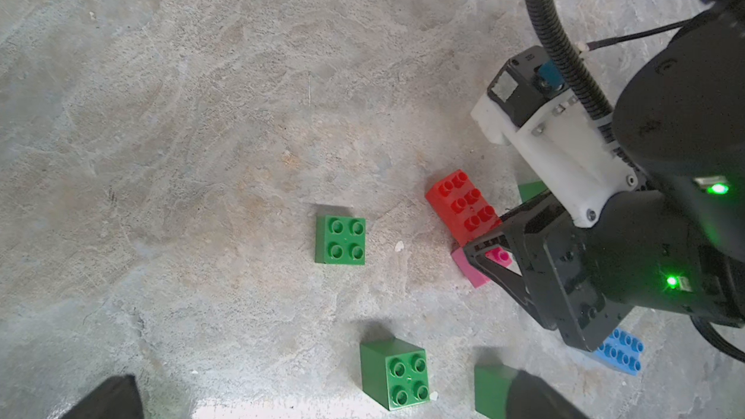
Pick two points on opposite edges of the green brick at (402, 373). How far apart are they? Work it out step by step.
Real size ≈ 4.6 cm
Endpoints: (361, 376), (428, 372)
Size in the image = √((428 - 361)² + (376 - 372)²) = 67 px
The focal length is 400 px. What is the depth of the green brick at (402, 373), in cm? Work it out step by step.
Depth = focal length · real size / size in the image = 400 · 4.6 / 67 = 27.5 cm
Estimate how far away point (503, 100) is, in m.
0.220
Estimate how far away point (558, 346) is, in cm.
35.3
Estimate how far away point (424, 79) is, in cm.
34.3
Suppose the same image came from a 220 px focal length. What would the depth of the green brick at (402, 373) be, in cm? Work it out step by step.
Depth = focal length · real size / size in the image = 220 · 4.6 / 67 = 15.1 cm
